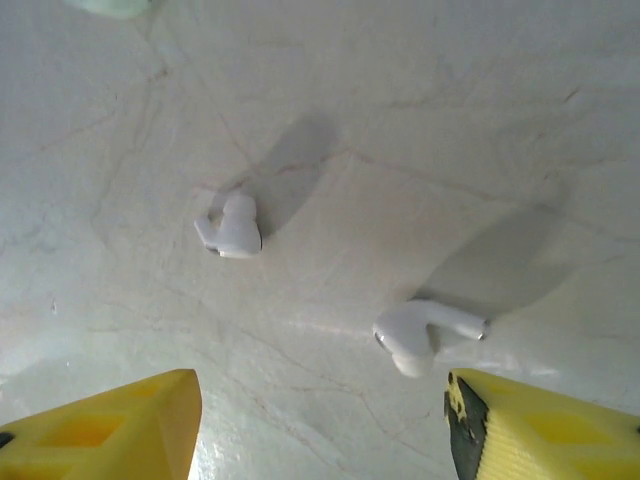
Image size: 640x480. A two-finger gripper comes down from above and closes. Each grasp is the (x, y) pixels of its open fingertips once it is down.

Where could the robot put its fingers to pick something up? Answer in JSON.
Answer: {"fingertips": [[198, 152], [283, 310]]}

